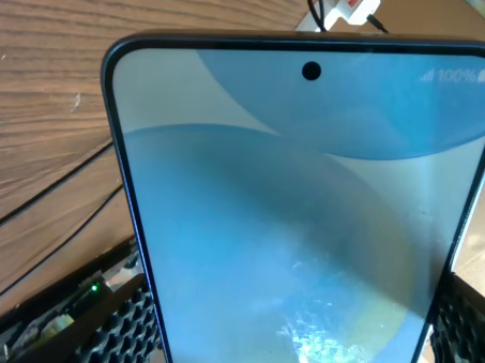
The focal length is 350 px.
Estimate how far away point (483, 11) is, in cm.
78.8
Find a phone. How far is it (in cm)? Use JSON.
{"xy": [306, 139], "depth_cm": 6.7}
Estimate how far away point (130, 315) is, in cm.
8.0
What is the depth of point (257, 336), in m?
0.094
